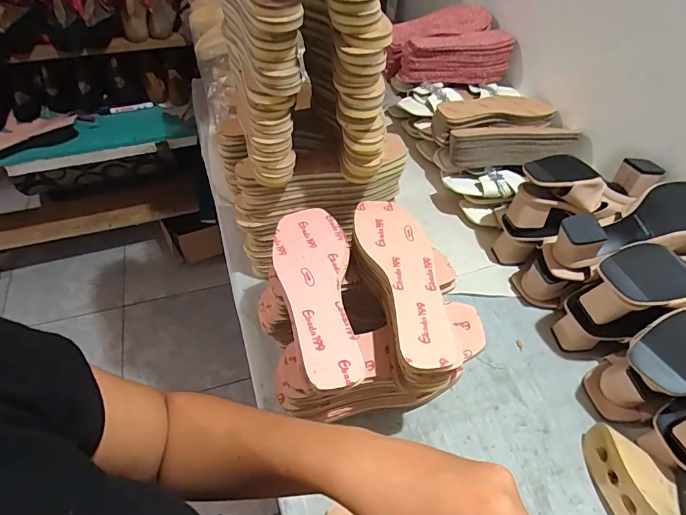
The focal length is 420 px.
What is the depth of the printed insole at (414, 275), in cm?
48.8
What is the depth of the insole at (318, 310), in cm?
46.5
